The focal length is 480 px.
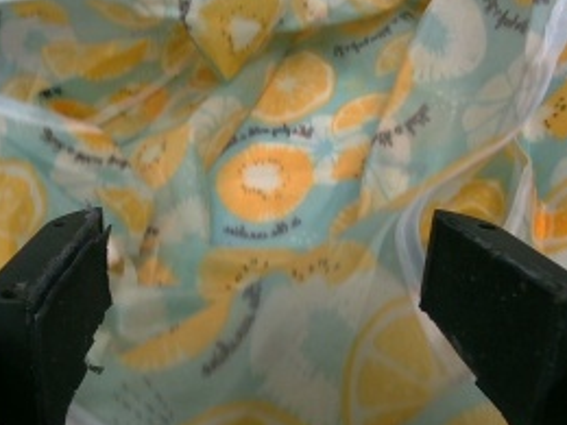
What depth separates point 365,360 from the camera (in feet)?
0.40

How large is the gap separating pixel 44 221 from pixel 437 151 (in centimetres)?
14.2

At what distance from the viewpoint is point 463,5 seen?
0.660 feet

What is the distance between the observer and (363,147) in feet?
0.73

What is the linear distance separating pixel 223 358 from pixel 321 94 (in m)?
0.16

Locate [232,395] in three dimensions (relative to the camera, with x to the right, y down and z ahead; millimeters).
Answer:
(-14, 49, 126)

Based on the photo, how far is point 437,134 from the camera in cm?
18.5

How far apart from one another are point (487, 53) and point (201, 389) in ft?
0.53

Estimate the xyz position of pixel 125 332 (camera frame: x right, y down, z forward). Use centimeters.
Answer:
(-5.3, 4.0, 15.2)

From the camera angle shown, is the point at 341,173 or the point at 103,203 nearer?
the point at 103,203

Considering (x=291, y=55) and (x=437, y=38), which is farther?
(x=291, y=55)

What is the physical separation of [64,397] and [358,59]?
0.22 meters

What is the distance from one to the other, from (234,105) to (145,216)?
0.283 ft

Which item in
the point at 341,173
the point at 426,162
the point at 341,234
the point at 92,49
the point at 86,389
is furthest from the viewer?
the point at 92,49

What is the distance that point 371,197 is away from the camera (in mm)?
174

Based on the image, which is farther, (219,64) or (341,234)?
(219,64)

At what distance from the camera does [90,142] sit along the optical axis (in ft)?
0.61

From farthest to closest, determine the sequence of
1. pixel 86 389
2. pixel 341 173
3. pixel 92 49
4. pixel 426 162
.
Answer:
pixel 92 49, pixel 341 173, pixel 426 162, pixel 86 389

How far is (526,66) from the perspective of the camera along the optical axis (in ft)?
0.53

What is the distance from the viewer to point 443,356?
113 mm

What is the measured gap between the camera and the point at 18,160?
0.541 ft

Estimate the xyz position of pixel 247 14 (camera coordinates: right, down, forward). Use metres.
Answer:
(-0.017, -0.093, 0.219)

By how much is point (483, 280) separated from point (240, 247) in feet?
0.42
